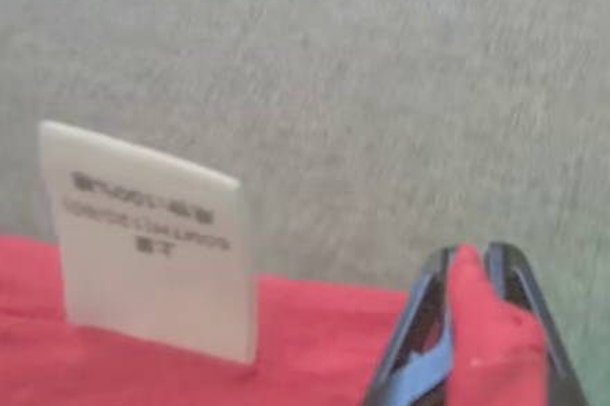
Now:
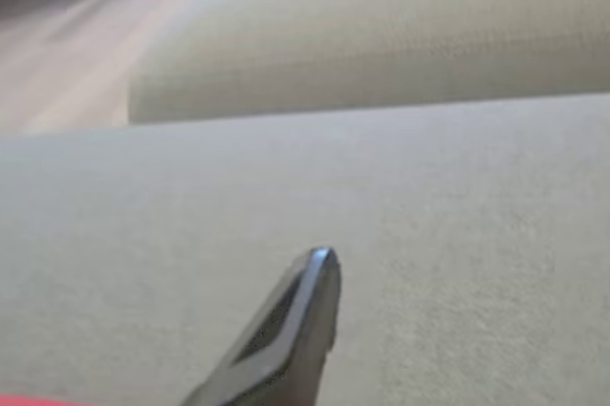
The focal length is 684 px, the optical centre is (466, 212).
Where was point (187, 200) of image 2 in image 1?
out of view
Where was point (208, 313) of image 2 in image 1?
out of view
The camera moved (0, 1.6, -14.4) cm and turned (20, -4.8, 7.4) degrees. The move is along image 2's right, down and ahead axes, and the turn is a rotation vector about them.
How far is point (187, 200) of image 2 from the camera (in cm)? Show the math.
Match in image 1: out of view, so can't triangulate
Depth by eye ≈ 35.9 cm
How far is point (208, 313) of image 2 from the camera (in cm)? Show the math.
Match in image 1: out of view, so can't triangulate
Depth by eye ≈ 28.0 cm
